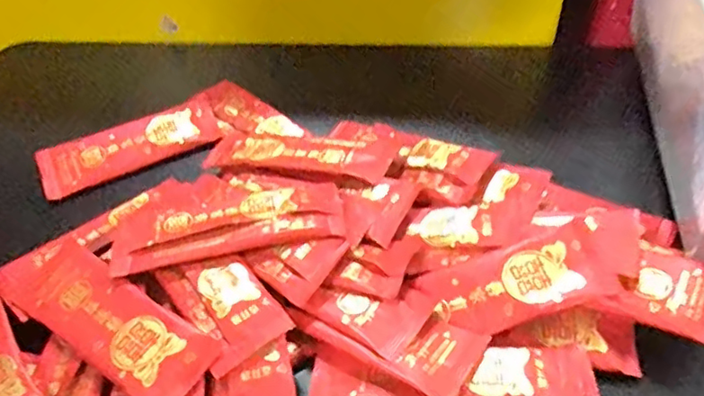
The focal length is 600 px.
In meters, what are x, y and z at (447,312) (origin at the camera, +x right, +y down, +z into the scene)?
(0.053, 0.064, 0.336)

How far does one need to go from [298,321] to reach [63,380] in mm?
130

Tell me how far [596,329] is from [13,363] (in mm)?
315

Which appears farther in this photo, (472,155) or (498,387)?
(472,155)

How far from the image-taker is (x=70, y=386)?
0.316 metres

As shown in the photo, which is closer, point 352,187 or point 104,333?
point 104,333

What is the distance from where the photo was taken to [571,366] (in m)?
0.309

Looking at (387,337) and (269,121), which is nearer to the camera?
(387,337)

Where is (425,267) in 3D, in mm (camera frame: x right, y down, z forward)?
(44, 42, 360)

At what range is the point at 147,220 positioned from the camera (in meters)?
0.370

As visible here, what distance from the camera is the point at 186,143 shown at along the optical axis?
0.475 m

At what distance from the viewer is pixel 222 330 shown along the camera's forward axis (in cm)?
31.9

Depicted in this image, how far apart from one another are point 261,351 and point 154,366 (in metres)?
0.055

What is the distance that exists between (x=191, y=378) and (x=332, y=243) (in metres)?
0.108

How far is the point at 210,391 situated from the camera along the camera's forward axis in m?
0.307

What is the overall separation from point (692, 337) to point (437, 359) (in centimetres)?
12.8

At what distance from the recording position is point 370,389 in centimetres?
30.9

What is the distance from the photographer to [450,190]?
0.389 m

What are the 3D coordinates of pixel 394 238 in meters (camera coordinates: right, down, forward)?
(0.026, 0.024, 0.367)

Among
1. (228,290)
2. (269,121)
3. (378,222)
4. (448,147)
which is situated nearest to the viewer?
(228,290)

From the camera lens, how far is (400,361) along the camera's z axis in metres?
0.308

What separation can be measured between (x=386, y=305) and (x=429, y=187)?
0.307 feet

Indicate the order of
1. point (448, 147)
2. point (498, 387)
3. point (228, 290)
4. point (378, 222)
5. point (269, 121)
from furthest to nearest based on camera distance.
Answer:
point (269, 121) → point (448, 147) → point (378, 222) → point (228, 290) → point (498, 387)
